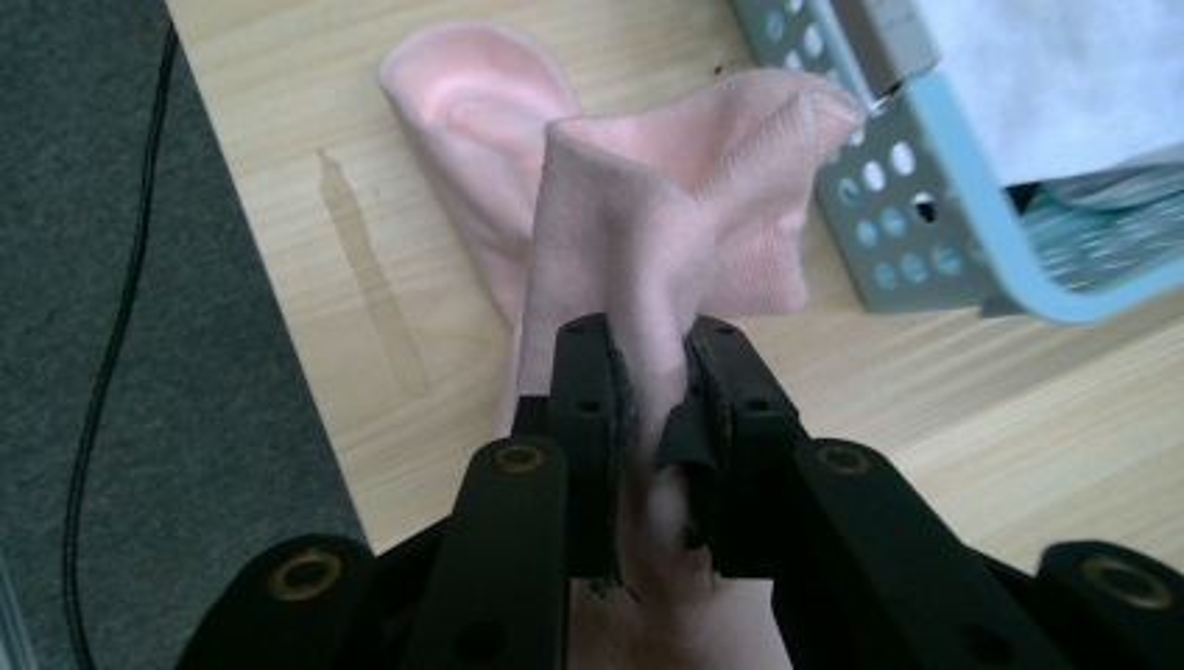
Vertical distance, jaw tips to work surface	9.7 centimetres
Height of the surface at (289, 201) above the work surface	0.0 centimetres
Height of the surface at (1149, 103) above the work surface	3.0 centimetres
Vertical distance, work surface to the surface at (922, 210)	5.0 centimetres
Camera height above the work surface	20.9 centimetres
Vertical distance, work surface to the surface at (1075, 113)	2.5 centimetres
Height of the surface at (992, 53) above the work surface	2.5 centimetres
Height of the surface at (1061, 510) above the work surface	0.0 centimetres
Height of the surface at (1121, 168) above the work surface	2.3 centimetres
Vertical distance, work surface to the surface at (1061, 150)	2.4 centimetres
